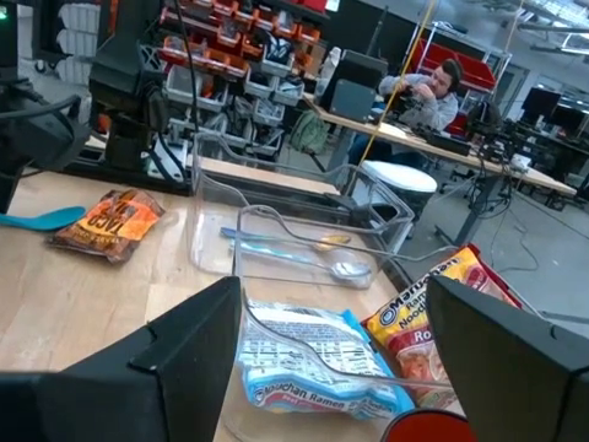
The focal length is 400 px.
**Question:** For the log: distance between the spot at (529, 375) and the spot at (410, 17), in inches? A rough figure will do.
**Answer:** 175 in

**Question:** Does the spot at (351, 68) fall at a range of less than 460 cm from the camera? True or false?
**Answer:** true

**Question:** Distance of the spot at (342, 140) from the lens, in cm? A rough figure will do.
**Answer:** 255 cm

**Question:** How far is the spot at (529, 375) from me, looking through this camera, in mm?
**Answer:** 66 mm

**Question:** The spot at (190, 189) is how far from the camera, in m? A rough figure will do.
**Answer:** 0.56 m

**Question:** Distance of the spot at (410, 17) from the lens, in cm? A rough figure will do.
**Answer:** 388 cm

